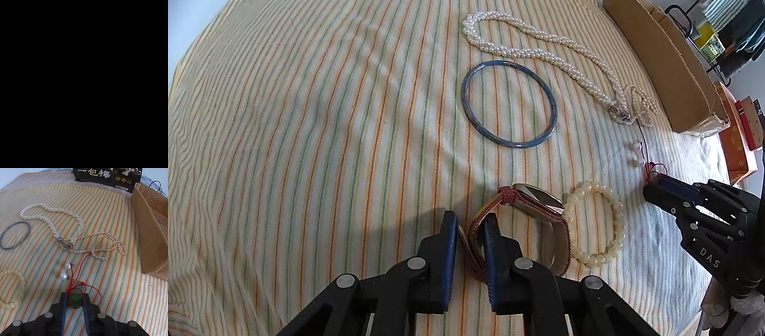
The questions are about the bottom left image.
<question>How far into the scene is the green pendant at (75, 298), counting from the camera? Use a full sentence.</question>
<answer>Looking through the camera, the green pendant at (75, 298) is about 111mm away.</answer>
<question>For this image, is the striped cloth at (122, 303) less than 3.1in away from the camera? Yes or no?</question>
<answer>No</answer>
